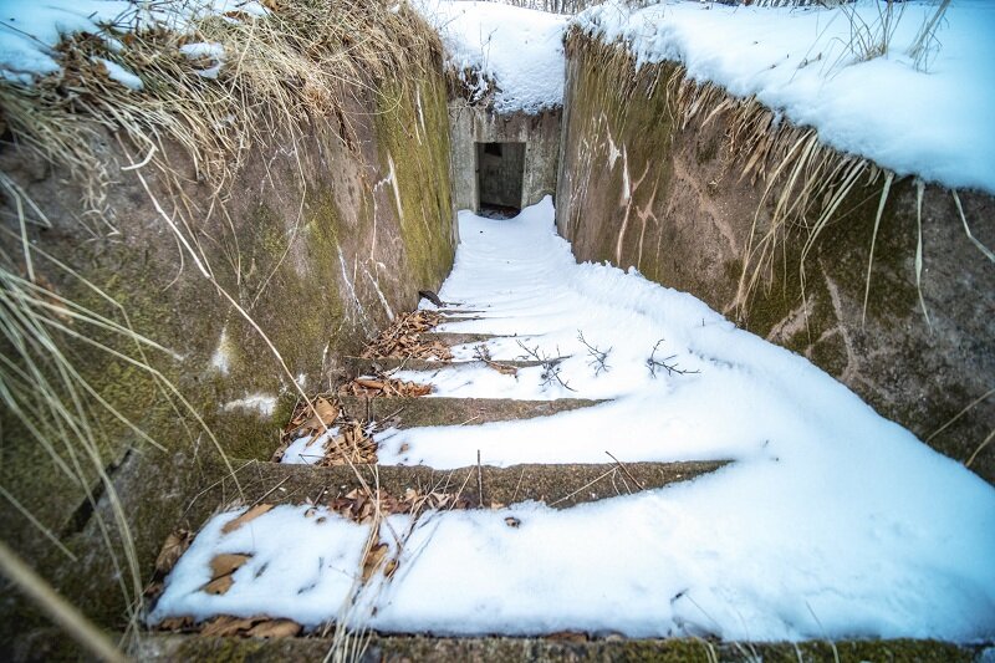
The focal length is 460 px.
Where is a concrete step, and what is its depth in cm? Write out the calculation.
Pixel: (546, 652)
Endpoints: (129, 652), (981, 652)
Apparent size = 981 - 129 = 852 px
Actual size ≈ 119.7 cm
Depth = focal length · actual size / apparent size = 460 · 119.7 / 852 = 64.6 cm
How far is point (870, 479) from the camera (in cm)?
87.0
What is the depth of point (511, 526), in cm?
84.2
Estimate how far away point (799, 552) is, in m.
0.785
